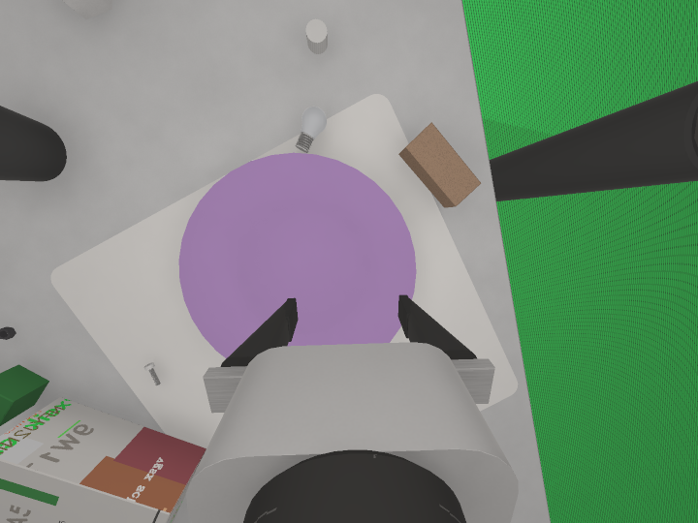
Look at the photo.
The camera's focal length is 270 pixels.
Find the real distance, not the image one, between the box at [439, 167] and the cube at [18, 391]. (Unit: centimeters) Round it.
The box at [439, 167] and the cube at [18, 391] are 41 centimetres apart.
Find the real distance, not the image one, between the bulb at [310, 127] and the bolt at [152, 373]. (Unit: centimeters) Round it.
The bulb at [310, 127] and the bolt at [152, 373] are 26 centimetres apart.
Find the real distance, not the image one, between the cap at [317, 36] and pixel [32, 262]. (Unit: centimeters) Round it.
The cap at [317, 36] and pixel [32, 262] are 31 centimetres apart.
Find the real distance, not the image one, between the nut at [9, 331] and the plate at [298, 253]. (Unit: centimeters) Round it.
The nut at [9, 331] and the plate at [298, 253] are 27 centimetres apart.
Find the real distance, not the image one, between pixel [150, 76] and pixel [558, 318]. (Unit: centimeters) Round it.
Pixel [150, 76] and pixel [558, 318] are 159 centimetres apart.
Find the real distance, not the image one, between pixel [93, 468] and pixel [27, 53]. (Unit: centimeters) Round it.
Pixel [93, 468] and pixel [27, 53] are 33 centimetres apart.
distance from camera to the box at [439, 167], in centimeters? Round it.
The box at [439, 167] lies at roughly 22 centimetres from the camera.
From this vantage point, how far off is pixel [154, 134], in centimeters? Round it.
Pixel [154, 134] is at a depth of 23 centimetres.
